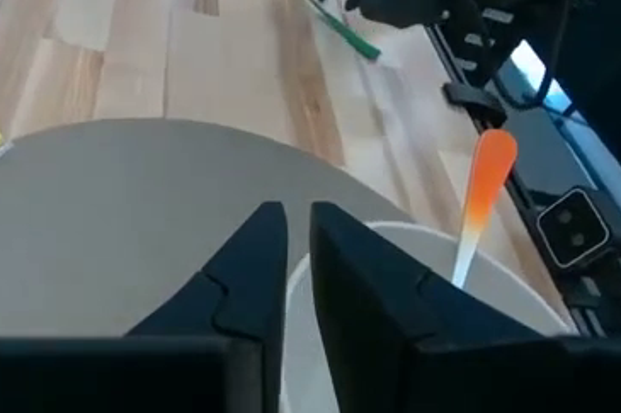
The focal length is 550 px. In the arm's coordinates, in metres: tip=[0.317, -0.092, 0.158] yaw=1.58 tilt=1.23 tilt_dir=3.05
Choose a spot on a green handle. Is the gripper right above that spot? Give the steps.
Green handle: pixel (341, 26)
Where the gripper would land: below the picture
Offset right in the picture ≈ 0.118 m
Offset up in the picture ≈ 0.389 m
Picture right, in the arm's axes = (cos(yaw), sin(yaw)) = (cos(1.58), sin(1.58)) = (-0.009, 1.000)
Picture up, in the arm's axes = (-sin(yaw), cos(yaw)) = (-1.000, -0.009)
Move = offset right × picture right + offset up × picture up = 0.118 × (-0.009, 1.000) + 0.389 × (-1.000, -0.009) = (-0.390, 0.114) m
Goal = tip + move = (0.317, -0.092) + (-0.390, 0.114) = (-0.073, 0.022) m
Distance to move = √((-0.390)² + 0.114²) = 0.406 m
Lined up (within 0.02 m)? 0.406 ≥ 0.02, so no
